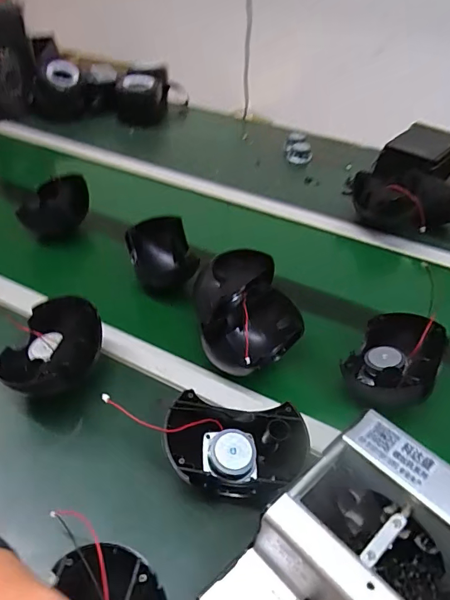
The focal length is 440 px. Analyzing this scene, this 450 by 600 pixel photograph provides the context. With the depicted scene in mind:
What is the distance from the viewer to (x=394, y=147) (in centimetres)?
92.3

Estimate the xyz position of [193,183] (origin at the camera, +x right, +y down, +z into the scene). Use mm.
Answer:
(-66, -227, 891)

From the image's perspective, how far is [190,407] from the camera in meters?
0.41

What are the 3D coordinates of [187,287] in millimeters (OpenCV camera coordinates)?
(-55, -16, 631)

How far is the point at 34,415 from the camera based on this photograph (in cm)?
46.0

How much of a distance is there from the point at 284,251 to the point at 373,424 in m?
0.60

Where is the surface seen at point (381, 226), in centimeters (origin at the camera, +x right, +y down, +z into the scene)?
(26.7, -12.3, 79.8)

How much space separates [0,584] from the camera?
21.5 cm

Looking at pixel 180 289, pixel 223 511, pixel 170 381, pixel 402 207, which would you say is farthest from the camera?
pixel 402 207

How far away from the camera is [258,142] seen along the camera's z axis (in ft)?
3.58

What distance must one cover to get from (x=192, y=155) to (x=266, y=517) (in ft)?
3.25

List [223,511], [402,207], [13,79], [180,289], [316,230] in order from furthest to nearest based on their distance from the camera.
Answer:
[13,79]
[316,230]
[402,207]
[180,289]
[223,511]

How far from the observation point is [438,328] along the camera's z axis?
51.8cm

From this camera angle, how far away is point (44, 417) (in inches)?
18.16

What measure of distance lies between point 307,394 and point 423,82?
5.366 feet

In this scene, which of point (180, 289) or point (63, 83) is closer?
point (180, 289)

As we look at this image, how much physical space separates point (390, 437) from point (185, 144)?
98.0 centimetres

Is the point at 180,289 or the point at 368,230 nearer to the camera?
the point at 180,289

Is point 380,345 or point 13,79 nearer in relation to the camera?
point 380,345

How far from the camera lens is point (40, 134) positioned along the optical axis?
3.465ft

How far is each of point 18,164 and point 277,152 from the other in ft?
2.08

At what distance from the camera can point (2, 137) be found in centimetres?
105.0

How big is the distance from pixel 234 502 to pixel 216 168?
856mm
